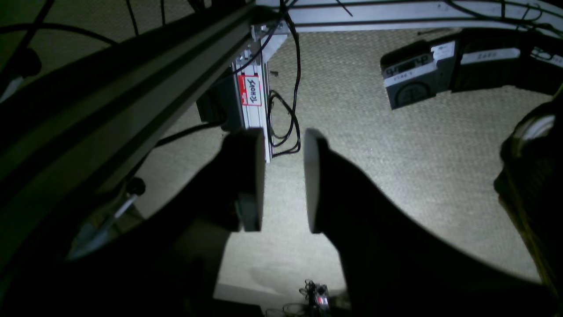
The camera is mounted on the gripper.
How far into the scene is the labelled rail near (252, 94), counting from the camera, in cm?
Around 57.4 cm
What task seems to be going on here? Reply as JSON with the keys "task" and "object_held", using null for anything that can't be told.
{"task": null, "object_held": null}
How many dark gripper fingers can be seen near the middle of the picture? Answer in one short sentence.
There are two dark gripper fingers.
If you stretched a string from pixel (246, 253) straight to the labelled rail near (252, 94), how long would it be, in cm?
Around 90.6 cm
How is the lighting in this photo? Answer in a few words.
Dim, with dark edges
